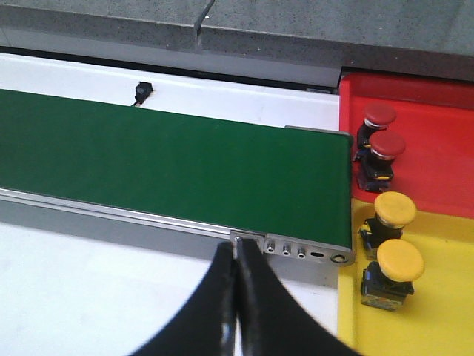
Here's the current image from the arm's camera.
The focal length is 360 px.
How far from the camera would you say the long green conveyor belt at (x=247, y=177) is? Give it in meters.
Roughly 0.380 meters.
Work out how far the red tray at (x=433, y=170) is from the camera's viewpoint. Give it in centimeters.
Roughly 46.8 centimeters.
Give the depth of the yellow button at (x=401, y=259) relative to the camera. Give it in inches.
Roughly 11.9 inches.
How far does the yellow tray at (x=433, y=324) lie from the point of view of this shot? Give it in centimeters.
Roughly 34.1 centimeters.
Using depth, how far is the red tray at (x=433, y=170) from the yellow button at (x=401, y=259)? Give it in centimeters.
Roughly 21.4 centimeters.
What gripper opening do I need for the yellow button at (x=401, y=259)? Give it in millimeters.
Roughly 36 millimeters.
